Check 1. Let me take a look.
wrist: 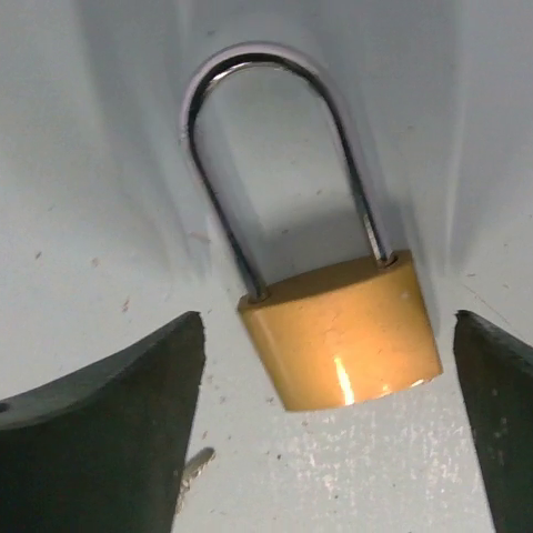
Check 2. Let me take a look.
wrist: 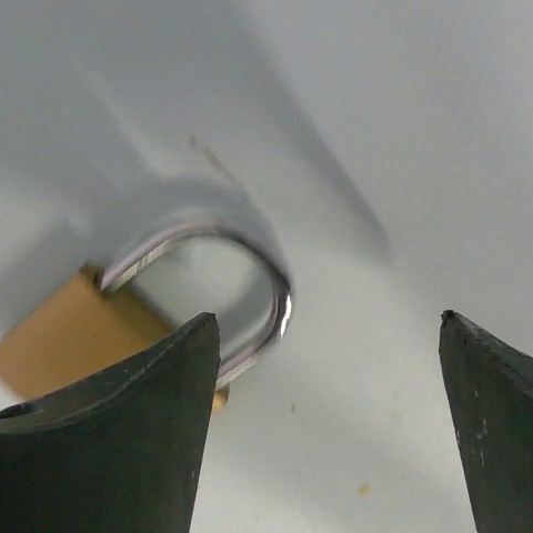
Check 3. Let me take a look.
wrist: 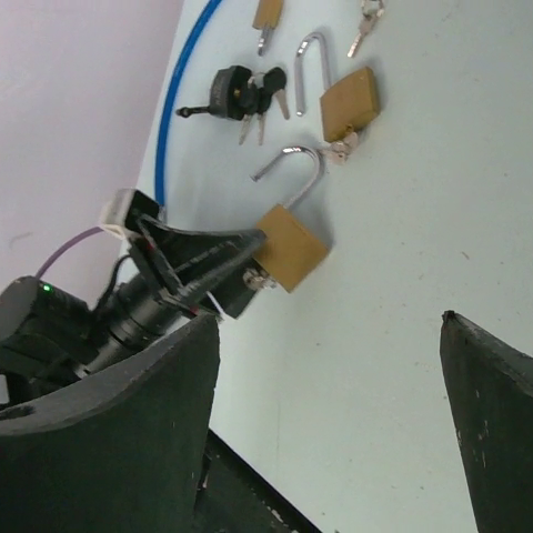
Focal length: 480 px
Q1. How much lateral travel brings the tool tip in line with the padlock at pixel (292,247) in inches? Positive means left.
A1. +1.3

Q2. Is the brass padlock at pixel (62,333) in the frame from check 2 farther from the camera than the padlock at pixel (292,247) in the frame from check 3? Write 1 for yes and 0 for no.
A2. 0

